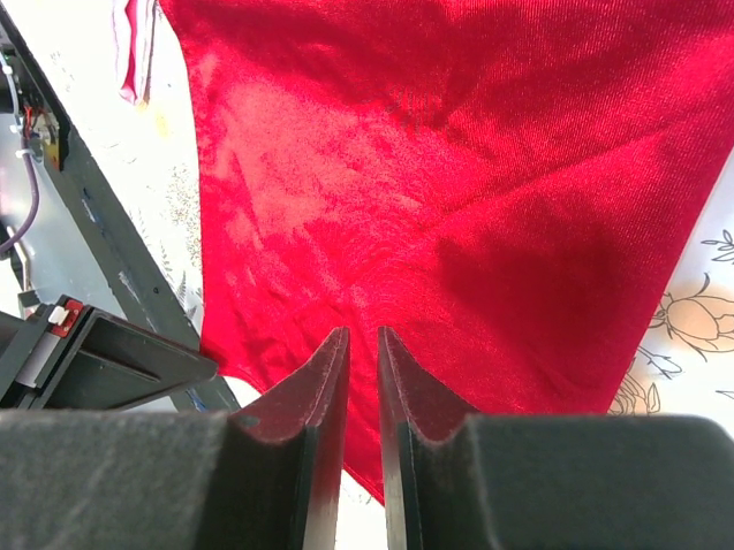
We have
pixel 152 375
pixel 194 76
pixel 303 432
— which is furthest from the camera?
pixel 152 375

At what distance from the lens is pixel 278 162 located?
0.222 metres

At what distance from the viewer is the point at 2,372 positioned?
8.77 inches

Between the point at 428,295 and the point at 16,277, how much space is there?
944 millimetres

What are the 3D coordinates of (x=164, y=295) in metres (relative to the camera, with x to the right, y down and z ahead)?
(-0.168, 0.017, 0.374)

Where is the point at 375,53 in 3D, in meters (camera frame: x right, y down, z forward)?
(0.003, -0.079, 0.161)

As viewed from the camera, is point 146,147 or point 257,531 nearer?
point 257,531

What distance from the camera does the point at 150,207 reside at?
0.343 metres

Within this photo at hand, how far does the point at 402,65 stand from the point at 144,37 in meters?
0.194

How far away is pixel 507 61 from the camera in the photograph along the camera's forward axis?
0.130 meters

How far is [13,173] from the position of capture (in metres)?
0.624

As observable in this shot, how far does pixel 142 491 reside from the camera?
0.101 ft

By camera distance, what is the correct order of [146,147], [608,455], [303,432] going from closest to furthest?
[608,455], [303,432], [146,147]

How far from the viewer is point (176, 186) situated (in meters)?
0.303

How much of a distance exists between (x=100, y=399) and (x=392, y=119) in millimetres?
229

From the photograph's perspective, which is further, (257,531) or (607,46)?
(607,46)

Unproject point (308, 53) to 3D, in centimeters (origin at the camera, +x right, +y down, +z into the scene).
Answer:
(-2.4, -9.0, 18.4)

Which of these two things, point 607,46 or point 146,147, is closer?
point 607,46

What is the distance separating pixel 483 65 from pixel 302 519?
12.9 cm

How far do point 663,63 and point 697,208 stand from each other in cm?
3.6

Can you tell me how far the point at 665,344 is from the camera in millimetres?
128

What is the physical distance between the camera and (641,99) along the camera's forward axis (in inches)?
4.39

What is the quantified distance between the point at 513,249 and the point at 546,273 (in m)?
0.013
